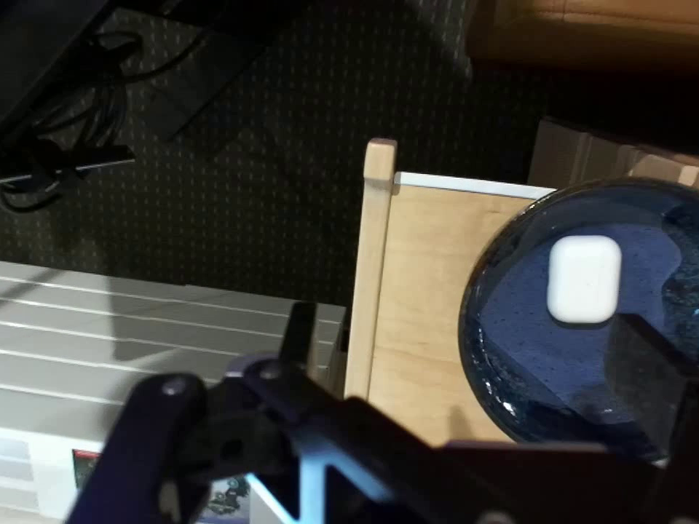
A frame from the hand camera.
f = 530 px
> What's the distance from my viewpoint to the point at <63, 118>, in centimeters? A rough figure will do.
Approx. 54 cm.
> I'd like to know which is nearer the camera: the point at <188, 404> or the case located at <585, 278>.
The point at <188, 404>.
> need distance the shelf located at <430, 290> to the point at <620, 475>
Report lengths in centimeters. A rough figure will do.
Approx. 31 cm.
> What's the range from the camera to the shelf located at <430, 290>, in centimeters? A rough figure will do.
Approx. 39 cm.
> How far do you reckon the case located at <585, 278> is from the bowl located at <524, 356>, in centimeters? A rough figure will do.
Approx. 7 cm.
> What's the depth to the bowl located at <524, 356>, in centimeters? A rough figure will do.
Approx. 38 cm.
> Could you check if the point at <620, 475> is closer to the camera than 20 cm? (Y/N)
Y.
> What depth would a depth sensor at the camera report for the point at <406, 389>, in centimeters? A rough figure will do.
Approx. 43 cm.
